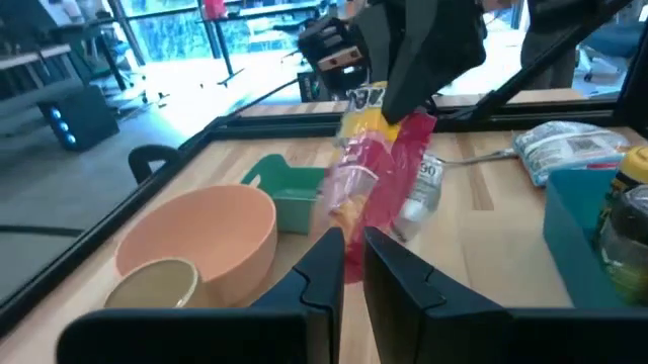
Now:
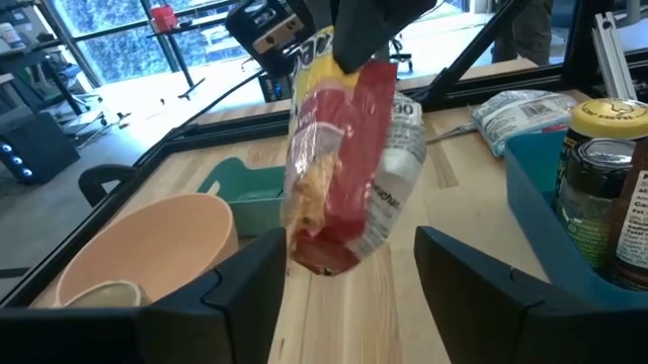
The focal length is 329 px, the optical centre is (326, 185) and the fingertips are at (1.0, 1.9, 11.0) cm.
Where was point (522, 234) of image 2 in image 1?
[555, 266]
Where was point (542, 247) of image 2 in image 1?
[574, 282]
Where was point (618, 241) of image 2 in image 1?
out of view
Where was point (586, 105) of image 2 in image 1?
[640, 150]
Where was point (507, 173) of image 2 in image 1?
[546, 205]
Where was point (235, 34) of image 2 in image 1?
[304, 50]
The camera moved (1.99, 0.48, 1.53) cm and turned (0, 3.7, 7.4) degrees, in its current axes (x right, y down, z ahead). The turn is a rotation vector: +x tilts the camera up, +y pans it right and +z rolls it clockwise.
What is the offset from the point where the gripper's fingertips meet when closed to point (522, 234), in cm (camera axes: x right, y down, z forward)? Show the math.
Same point in image 1: (555, 266)
Lens distortion: small
Without the rotation = (555, 266) rotated by (0, -3.7, -7.4) degrees = (533, 235)
Shift in x = 533 - 522 = 11 px
Pixels from centre = 533 - 326 = 207 px
Depth = (focal length * move right - pixels from centre * move ahead) / shift = (329 * 1.99 - 207 * 1.53) / 11 = (654.71 - 316.71) / 11 = 338 / 11 = 30.7 cm
Right of the camera ~ 18.6 cm
Down from the camera ~ 4.6 cm
Offset = (right, down, depth) - fingertips = (18.6, 4.6, 30.7) - (1.0, 1.9, 11.0) = (17.6, 2.7, 19.7) cm
Would closing now pinch that exact spot? no
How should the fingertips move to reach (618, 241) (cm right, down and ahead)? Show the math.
Same point in image 1: out of view, so can't triangulate
Depth by eye ~ 20.7 cm
Right of the camera ~ 18.6 cm
Down from the camera ~ 3.6 cm
Offset = (right, down, depth) - fingertips = (18.6, 3.6, 20.7) - (1.0, 1.9, 11.0) = (17.6, 1.7, 9.7) cm
Would closing now pinch that exact spot? no
